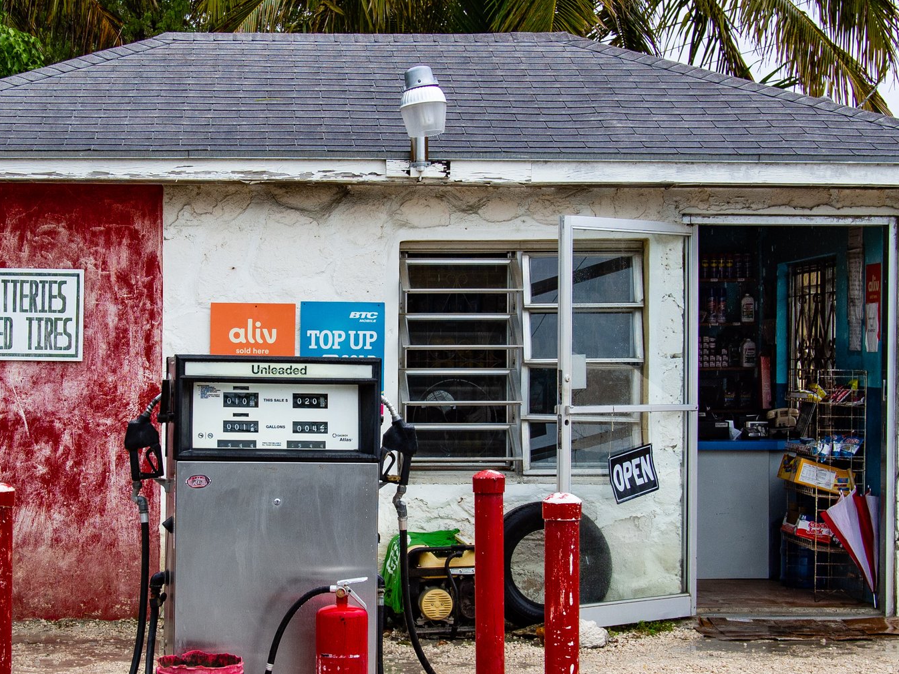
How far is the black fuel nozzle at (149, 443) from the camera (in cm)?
539.1
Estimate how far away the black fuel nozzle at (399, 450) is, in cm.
548.8
